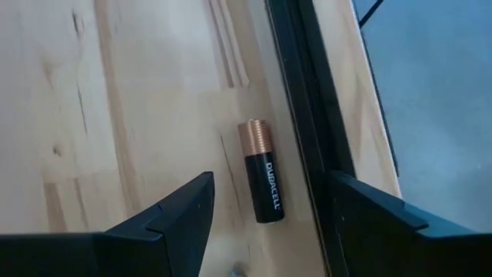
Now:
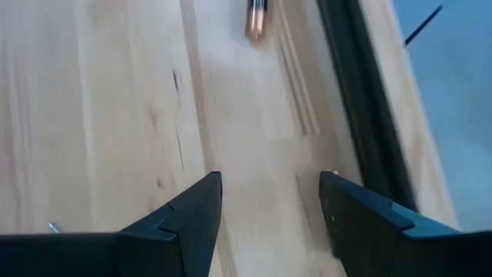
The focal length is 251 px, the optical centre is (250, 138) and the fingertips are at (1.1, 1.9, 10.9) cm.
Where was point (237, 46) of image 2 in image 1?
out of view
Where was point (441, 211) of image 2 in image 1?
[385, 179]
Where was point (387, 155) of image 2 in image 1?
[320, 102]
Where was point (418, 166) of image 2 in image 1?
[359, 120]
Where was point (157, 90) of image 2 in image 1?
[52, 35]
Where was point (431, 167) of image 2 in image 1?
[374, 121]
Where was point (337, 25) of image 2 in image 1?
out of view
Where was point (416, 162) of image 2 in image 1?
[356, 118]
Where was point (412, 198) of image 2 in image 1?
[351, 162]
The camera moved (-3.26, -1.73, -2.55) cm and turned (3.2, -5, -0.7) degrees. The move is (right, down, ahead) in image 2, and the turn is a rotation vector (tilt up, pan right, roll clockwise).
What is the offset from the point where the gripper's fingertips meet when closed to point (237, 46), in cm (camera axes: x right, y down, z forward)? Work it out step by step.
Same point in image 1: out of view, so can't triangulate
Depth by eye ≈ 17.4 cm
Right of the camera = (x − centre x) × depth / focal length = (237 − 250) × 17.4 / 251 = -0.9 cm
Down from the camera = (y − centre y) × depth / focal length = (46 − 138) × 17.4 / 251 = -6.4 cm
Offset = (right, down, depth) − fingertips = (-0.9, -6.4, 17.4) − (1.1, 1.9, 10.9) = (-2.0, -8.3, 6.5) cm
Between the fingers? no
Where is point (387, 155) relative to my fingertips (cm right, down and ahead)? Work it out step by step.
Same point in image 1: (320, 102)
Lens distortion: small
Without the rotation = (320, 102) rotated by (-3.2, 5, 0.7) degrees = (344, 116)
Shift in x = 344 − 387 = -43 px
Pixels from centre = 344 − 250 = 94 px
Depth = (focal length × move right − pixels from centre × move ahead) / shift = (251 × (-3.26) − 94 × (-2.55)) / (-43) = (-818.26 − (-239.7)) / (-43) = -578.56 / (-43) = 13.5 cm
Right of the camera = (x − centre x) × depth / focal length = (387 − 250) × 13.5 / 251 = 7.4 cm
Down from the camera = (y − centre y) × depth / focal length = (155 − 138) × 13.5 / 251 = 0.9 cm
Offset = (right, down, depth) − fingertips = (7.4, 0.9, 13.5) − (1.1, 1.9, 10.9) = (6.3, -1.0, 2.6) cm
Between the fingers? no
